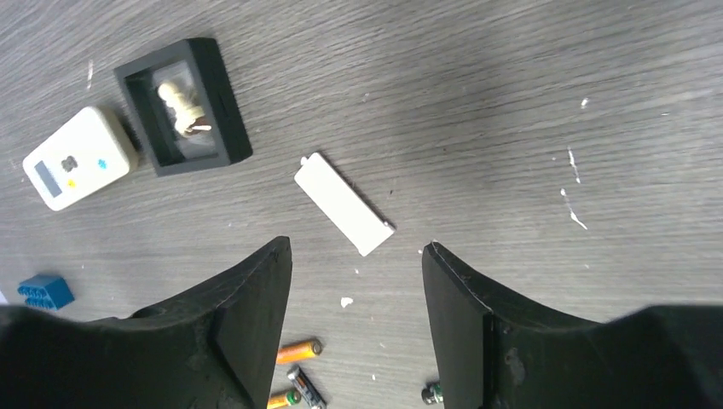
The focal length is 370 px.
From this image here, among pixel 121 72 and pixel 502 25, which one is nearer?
pixel 502 25

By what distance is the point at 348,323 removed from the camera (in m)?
0.247

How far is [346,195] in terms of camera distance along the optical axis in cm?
20.6

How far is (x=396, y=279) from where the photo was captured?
216 millimetres

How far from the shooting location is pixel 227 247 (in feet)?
0.886

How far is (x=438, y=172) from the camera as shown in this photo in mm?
180

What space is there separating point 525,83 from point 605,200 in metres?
0.060

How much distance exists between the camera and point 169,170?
9.28 inches

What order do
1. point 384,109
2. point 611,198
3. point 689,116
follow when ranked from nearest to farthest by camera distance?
point 689,116, point 611,198, point 384,109

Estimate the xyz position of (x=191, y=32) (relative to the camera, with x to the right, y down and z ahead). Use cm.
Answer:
(-9.9, -9.9, 20.9)

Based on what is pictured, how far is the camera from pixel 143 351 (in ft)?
0.160

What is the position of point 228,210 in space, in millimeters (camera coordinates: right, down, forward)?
(-93, 3, 254)

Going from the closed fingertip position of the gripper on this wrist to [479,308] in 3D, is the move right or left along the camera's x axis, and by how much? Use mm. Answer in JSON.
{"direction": "right", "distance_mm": 28}

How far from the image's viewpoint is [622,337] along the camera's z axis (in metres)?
0.040

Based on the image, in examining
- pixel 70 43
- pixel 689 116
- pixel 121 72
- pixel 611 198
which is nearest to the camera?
pixel 689 116

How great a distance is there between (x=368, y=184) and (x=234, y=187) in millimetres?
99

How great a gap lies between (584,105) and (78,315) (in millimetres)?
549

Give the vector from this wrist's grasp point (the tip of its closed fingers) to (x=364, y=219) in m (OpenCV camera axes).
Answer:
(0.004, -0.009, 0.057)

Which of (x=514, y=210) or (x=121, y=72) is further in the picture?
(x=121, y=72)

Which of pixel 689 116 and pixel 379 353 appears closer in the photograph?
pixel 689 116

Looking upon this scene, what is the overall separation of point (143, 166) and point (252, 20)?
15.2 centimetres

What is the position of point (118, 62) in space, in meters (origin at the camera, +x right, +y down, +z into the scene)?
(-0.164, -0.096, 0.244)

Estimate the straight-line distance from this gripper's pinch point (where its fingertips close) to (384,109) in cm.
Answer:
7.1

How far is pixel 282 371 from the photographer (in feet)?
0.987

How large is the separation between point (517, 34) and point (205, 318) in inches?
5.80

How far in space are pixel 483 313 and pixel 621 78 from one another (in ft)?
0.383

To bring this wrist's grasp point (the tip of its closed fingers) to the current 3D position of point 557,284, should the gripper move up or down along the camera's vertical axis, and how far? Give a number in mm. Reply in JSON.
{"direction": "down", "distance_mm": 21}
